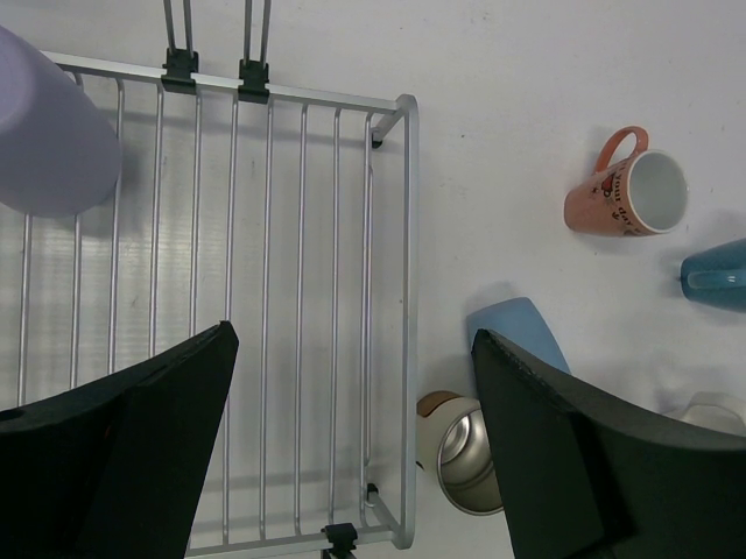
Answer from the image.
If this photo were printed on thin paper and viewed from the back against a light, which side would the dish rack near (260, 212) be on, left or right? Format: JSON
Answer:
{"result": "right"}
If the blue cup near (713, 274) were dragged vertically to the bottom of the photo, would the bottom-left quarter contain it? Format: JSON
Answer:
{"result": "no"}
